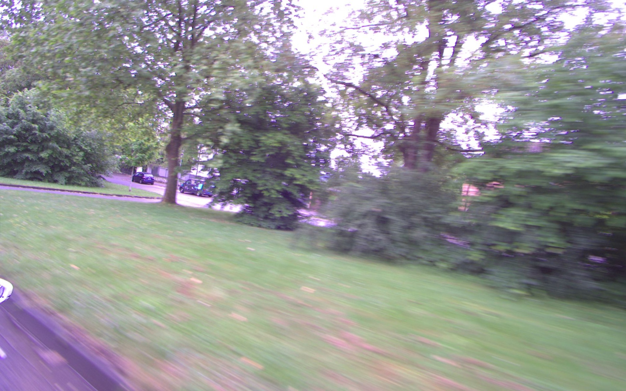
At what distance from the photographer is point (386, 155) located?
18916mm

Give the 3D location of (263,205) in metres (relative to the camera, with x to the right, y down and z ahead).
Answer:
(-2.06, 0.04, 13.04)

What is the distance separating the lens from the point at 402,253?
7.38 m

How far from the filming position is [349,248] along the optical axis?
8310 mm

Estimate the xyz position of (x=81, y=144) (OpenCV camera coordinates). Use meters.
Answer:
(-18.62, -4.59, 25.70)

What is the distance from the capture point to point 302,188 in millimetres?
13523

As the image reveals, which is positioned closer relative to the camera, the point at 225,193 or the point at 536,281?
the point at 536,281

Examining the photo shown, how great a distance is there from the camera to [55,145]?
2400 centimetres

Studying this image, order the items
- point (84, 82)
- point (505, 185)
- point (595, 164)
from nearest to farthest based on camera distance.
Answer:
point (595, 164)
point (505, 185)
point (84, 82)

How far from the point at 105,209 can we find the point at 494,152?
11804 millimetres

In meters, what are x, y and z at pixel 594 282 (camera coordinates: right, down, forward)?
(5.22, 1.41, 6.00)

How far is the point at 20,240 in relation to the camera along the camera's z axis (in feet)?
17.7

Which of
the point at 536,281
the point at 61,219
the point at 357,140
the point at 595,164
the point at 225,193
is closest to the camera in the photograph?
the point at 595,164

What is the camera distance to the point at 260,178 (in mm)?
12182

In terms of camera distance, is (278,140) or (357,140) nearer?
(278,140)

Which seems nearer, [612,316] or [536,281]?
[612,316]

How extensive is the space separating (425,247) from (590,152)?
3.25 m

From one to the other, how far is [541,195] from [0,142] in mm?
31563

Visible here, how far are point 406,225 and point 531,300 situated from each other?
2.80m

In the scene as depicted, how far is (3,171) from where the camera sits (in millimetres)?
23572

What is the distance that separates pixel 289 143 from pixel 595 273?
29.5 ft

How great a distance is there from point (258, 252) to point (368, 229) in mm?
2540

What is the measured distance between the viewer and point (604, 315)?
16.5 ft
